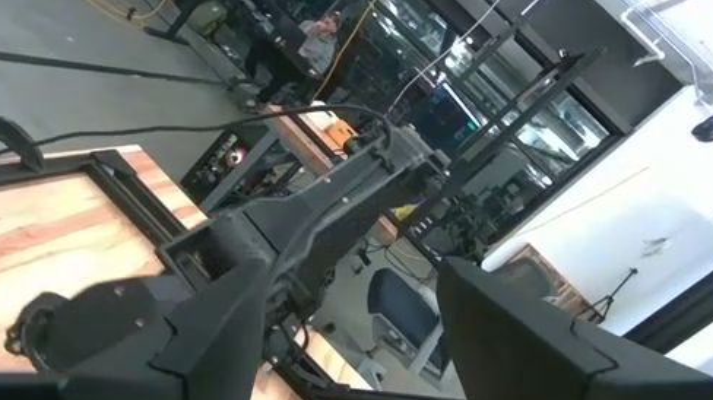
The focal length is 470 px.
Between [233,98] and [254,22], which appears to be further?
[233,98]

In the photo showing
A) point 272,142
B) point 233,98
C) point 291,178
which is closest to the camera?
point 272,142

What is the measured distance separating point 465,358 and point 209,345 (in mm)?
52

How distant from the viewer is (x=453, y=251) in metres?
2.191

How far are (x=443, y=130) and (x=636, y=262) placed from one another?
2474 mm

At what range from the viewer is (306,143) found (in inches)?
78.78

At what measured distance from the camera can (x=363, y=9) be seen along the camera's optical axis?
4275mm

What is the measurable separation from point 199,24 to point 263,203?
4.572m

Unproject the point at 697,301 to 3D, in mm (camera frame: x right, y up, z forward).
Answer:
(422, -126, 622)

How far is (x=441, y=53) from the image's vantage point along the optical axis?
429.8cm

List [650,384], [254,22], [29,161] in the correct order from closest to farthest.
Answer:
[650,384] < [29,161] < [254,22]

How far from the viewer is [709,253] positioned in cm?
416.1

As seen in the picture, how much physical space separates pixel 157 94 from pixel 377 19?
207.7cm

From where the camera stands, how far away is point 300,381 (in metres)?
0.727

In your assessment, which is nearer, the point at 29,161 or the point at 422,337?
the point at 29,161

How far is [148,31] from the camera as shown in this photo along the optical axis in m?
4.064

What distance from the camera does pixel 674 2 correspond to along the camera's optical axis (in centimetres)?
366.0

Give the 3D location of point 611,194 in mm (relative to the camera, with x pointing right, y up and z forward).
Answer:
(2292, 48, 4465)

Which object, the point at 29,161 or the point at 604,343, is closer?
the point at 604,343

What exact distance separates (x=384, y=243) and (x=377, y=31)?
9.263ft

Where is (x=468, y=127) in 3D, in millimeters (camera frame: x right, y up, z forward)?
(762, 500, 3336)

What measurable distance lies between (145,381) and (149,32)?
4.662 metres

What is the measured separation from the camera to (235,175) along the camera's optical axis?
2092mm
